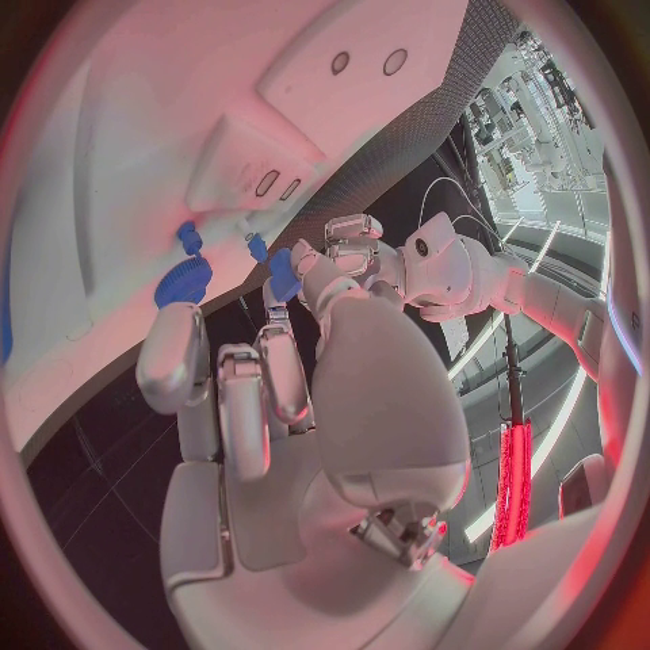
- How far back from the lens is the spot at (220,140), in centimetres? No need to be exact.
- 7 cm
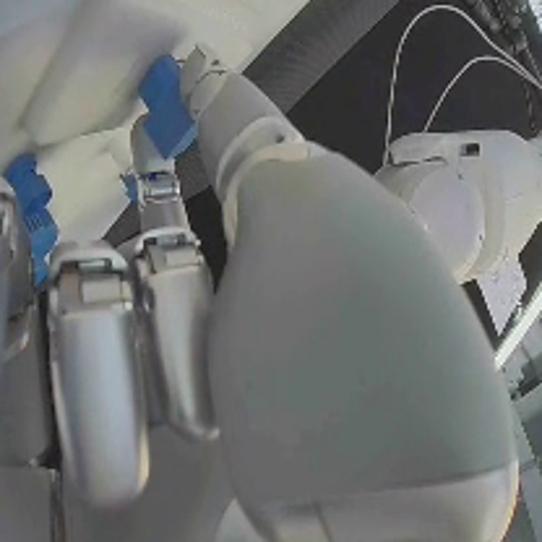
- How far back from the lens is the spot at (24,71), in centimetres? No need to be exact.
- 7 cm
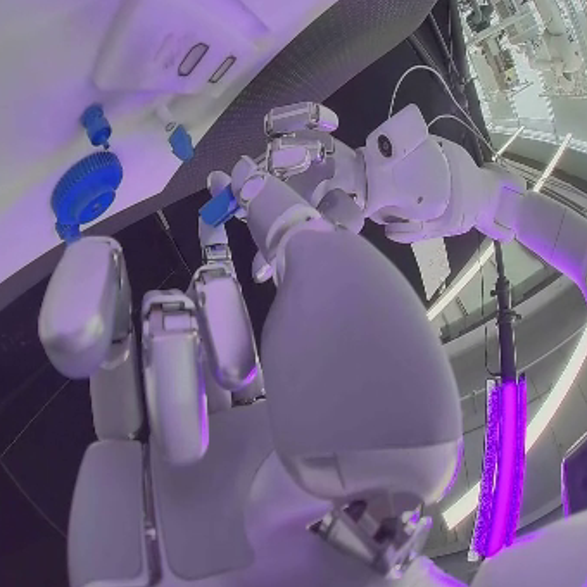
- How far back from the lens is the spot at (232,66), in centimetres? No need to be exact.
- 14 cm
